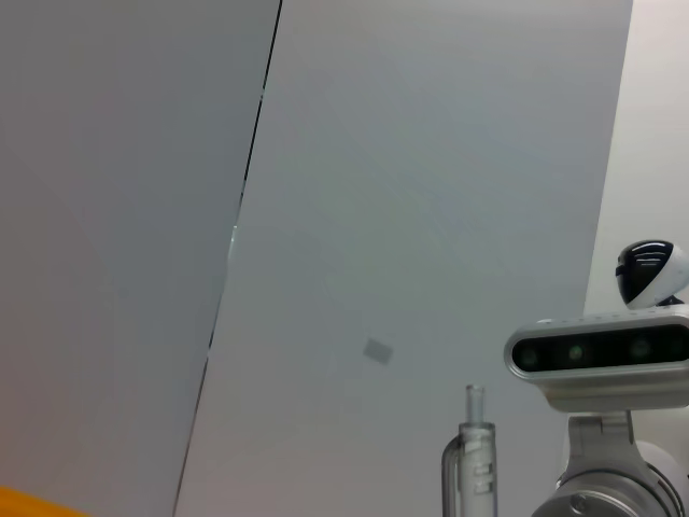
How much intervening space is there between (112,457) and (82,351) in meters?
0.13

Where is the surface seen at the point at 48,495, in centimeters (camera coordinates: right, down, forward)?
(-23.6, 19.2, 54.3)

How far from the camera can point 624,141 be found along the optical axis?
2.47 metres

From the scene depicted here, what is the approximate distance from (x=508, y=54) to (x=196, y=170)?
36.3 cm

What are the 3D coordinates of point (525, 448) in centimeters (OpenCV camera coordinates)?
(19.2, 19.1, 67.3)

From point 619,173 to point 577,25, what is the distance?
1914mm

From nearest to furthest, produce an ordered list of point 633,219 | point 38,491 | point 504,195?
point 38,491, point 504,195, point 633,219

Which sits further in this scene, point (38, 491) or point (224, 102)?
point (224, 102)

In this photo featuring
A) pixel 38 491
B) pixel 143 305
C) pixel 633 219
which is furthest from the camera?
pixel 633 219

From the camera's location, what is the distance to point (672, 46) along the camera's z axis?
247.2 cm

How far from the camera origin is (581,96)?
70.1 centimetres

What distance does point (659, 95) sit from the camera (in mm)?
2463

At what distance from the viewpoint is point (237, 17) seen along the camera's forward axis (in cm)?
70.9

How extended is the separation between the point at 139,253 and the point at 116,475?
8.50 inches

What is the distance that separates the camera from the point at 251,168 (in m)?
0.78

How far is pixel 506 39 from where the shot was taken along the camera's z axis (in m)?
0.73

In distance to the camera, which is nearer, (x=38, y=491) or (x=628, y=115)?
(x=38, y=491)

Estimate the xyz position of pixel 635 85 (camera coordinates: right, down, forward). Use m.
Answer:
(1.119, -0.660, 2.483)

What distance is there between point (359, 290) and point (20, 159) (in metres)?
0.38

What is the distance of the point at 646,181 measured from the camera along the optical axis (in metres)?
2.43

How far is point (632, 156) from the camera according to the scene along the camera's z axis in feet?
8.06

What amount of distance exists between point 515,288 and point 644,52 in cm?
219.9

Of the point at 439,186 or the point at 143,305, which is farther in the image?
the point at 439,186
